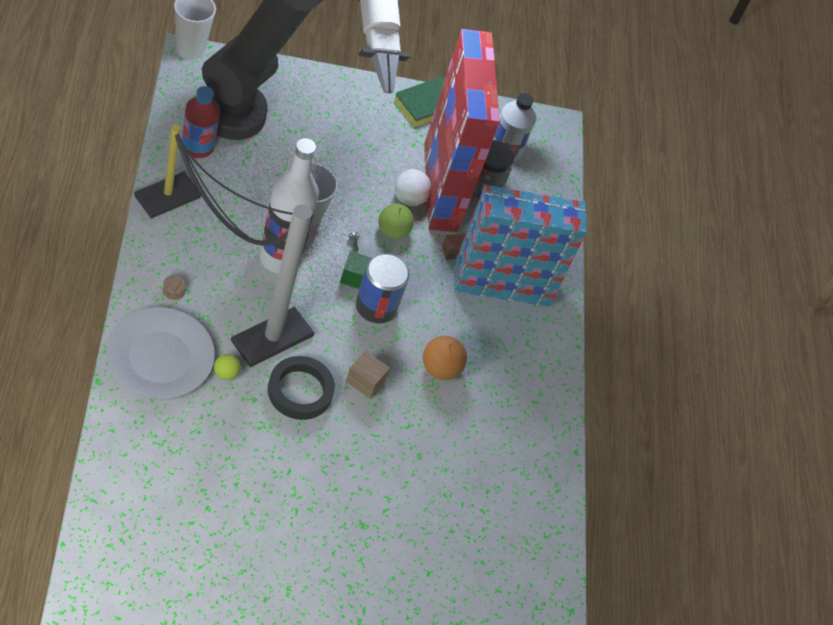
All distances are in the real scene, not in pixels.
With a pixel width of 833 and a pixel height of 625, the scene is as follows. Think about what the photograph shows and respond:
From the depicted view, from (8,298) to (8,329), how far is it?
3.19 inches

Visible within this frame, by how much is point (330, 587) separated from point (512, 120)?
37.63 inches

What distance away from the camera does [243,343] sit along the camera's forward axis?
2.503 m

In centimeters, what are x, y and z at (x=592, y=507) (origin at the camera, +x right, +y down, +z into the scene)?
(37.9, 42.0, 325.5)

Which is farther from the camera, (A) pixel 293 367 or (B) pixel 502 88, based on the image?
(B) pixel 502 88

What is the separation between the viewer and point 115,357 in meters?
2.439

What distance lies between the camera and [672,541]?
3.249m

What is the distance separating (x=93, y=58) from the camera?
3664 millimetres

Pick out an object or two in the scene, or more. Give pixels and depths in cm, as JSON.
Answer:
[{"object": "cup", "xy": [193, 26], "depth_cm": 275.7}, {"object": "plate", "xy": [159, 352], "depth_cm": 247.2}]

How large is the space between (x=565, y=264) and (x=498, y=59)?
4.838ft

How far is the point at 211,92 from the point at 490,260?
0.564 m

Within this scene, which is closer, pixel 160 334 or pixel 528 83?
pixel 160 334

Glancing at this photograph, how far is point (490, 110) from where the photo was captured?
8.219ft

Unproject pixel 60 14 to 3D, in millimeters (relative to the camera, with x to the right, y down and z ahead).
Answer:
(-876, -734, 3720)

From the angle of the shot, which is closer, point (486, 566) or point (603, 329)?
point (486, 566)

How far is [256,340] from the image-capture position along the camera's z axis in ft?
8.239

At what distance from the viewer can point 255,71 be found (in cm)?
262.9

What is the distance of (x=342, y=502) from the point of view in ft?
7.856
